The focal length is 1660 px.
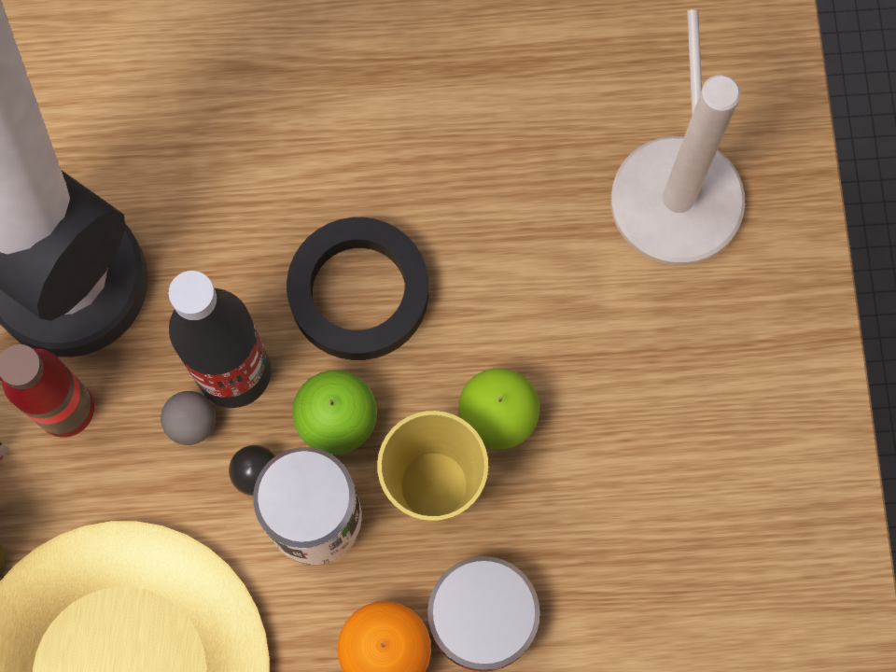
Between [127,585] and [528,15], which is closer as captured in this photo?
[127,585]

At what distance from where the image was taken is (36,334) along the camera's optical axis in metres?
1.311

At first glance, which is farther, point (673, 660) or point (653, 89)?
point (653, 89)

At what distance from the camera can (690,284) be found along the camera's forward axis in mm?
1358

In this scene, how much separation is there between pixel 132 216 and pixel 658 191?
434 mm

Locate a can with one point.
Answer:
[483, 613]

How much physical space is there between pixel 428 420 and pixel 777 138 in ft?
1.300

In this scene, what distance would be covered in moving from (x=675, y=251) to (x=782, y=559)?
0.853 feet

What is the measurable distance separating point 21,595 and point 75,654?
6.2cm

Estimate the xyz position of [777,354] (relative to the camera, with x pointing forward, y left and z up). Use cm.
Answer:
(134.3, -26.6, -1.5)

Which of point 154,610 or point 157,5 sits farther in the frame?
point 157,5

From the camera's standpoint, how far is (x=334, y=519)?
3.934ft

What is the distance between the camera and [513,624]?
1254 millimetres

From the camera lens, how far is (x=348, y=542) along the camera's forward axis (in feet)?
4.174

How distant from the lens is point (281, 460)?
3.970 ft

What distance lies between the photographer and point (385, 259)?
4.473ft

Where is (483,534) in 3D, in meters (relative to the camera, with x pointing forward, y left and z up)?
(1.307, -0.027, -0.156)

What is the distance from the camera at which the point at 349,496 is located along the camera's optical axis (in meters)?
1.204
